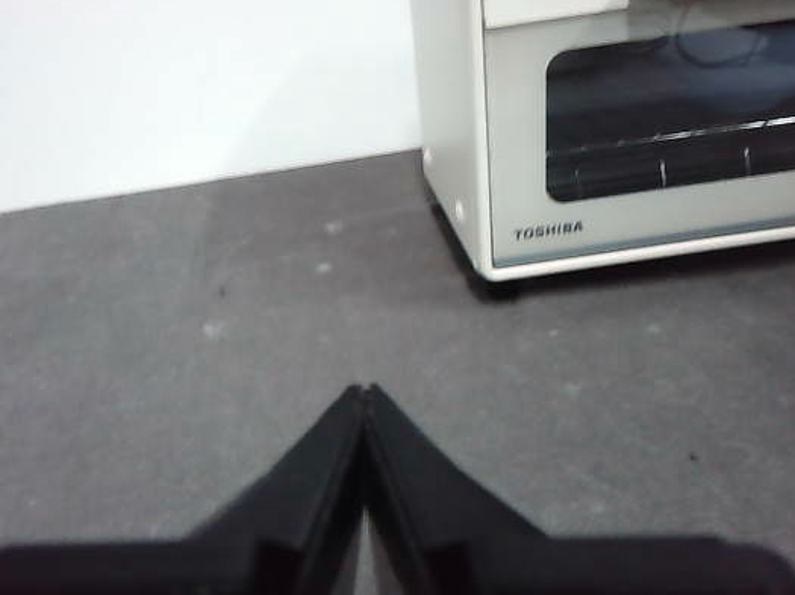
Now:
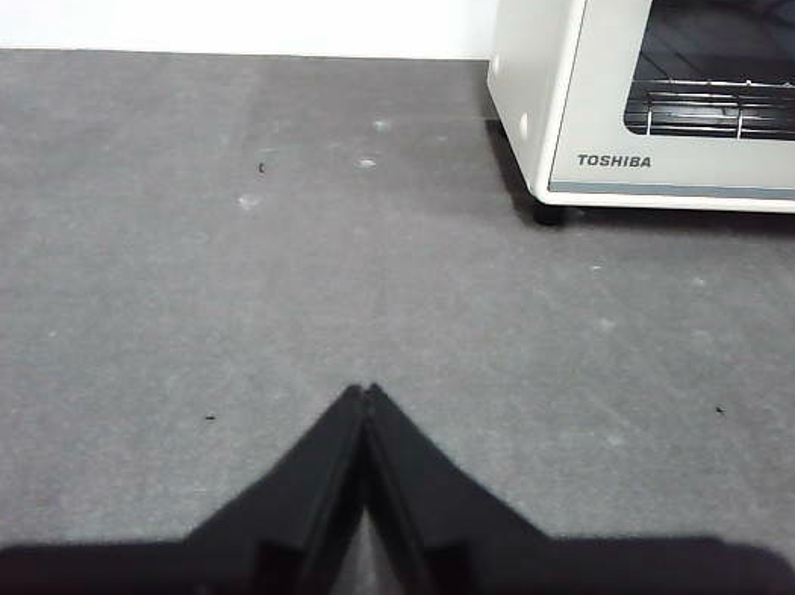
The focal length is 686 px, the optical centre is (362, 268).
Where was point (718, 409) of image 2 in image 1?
[692, 456]
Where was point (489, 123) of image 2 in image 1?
[434, 208]
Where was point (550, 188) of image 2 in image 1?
[495, 265]
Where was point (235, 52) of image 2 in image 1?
[186, 182]
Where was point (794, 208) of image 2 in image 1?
[727, 243]
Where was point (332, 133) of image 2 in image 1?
[287, 245]
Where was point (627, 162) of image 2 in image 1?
[561, 229]
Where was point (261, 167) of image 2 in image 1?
[222, 291]
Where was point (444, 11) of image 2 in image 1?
[375, 111]
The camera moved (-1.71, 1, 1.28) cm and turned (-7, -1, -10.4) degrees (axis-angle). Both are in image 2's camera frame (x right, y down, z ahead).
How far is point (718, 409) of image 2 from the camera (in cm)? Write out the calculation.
In image 1: (692, 456)
Lens distortion: small
With the camera's turn undone = (692, 456) rotated by (7, 1, 10.4) degrees = (665, 426)
Shift in x = 665 - 718 = -53 px
Pixels from centre = 665 - 362 = 303 px
Depth = (focal length × move right - pixels from centre × move ahead) / shift = (686 × (-1.71) - 303 × 1.28) / (-53) = (-1173.06 - 387.84) / (-53) = -1560.9 / (-53) = 29.5 cm
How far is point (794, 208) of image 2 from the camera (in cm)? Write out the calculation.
In image 1: (727, 243)
Lens distortion: small
With the camera's turn undone = (727, 243) rotated by (7, 1, 10.4) degrees = (751, 227)
Shift in x = 751 - 794 = -43 px
Pixels from centre = 751 - 362 = 389 px
Depth = (focal length × move right - pixels from centre × move ahead) / shift = (686 × (-1.71) - 389 × 1.28) / (-43) = (-1173.06 - 497.92) / (-43) = -1670.98 / (-43) = 38.9 cm
